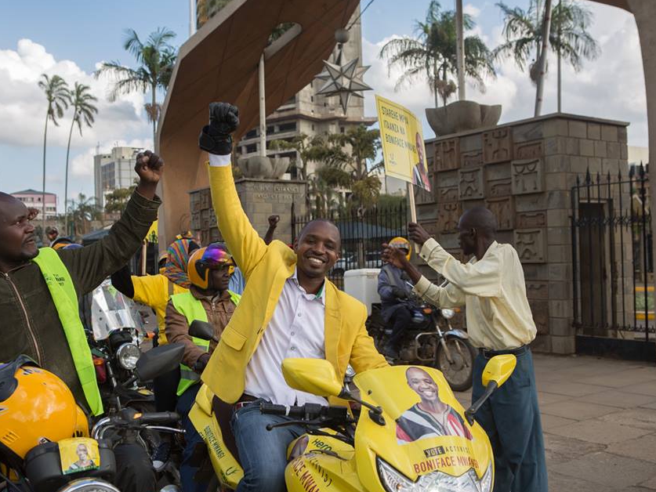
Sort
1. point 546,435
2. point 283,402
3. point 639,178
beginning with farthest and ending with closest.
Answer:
point 639,178 → point 546,435 → point 283,402

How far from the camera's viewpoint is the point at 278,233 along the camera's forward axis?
1532 centimetres

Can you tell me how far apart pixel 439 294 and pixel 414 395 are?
2.17 meters

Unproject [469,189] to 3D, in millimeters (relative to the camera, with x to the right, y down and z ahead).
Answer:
(2216, -888, 11071)

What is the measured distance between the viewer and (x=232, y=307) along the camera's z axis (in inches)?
191

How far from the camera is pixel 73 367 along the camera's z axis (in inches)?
116

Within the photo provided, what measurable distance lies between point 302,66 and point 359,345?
756 inches

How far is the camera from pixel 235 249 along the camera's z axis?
3.21 m

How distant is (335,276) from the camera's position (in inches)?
578

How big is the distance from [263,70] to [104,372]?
15.1m

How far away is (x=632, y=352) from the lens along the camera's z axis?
9262 mm

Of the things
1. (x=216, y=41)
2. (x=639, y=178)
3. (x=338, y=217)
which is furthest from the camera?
(x=216, y=41)

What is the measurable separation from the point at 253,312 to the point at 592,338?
25.7 feet

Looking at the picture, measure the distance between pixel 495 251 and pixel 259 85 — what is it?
57.1 feet

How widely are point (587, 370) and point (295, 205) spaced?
27.6ft

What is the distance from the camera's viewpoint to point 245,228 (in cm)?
322

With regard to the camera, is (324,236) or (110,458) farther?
(324,236)

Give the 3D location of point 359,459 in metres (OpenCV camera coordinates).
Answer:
(0.10, 0.65, 2.15)

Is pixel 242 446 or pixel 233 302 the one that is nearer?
pixel 242 446

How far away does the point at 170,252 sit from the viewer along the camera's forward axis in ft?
20.3

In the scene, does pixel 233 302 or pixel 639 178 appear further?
pixel 639 178

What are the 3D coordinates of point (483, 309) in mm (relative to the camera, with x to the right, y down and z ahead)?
(893, 362, 4060)

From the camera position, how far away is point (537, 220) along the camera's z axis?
33.2ft
